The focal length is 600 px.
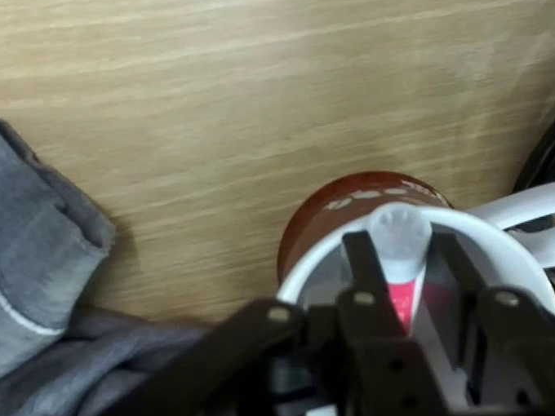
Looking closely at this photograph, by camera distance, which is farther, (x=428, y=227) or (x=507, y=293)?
(x=428, y=227)

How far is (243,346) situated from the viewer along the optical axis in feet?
0.36

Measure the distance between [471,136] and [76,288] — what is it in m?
0.18

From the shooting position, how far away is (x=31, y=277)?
238 mm

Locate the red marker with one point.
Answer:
[402,292]

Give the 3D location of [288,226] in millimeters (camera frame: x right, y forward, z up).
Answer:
(5, 267, -8)

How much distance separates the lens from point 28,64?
26.2 centimetres

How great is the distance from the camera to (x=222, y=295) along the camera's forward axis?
282 millimetres

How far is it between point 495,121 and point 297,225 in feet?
0.33

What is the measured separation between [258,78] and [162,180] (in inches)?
2.47

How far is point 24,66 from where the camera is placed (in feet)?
0.86

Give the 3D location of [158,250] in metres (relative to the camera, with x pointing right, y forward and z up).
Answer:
(-0.055, 0.278, -0.019)

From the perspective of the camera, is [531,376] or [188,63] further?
[188,63]

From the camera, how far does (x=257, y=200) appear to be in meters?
0.27

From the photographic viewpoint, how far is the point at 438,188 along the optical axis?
0.885ft

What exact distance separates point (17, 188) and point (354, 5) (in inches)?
6.35

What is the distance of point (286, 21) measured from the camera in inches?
10.13

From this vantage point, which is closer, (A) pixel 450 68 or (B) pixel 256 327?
(B) pixel 256 327
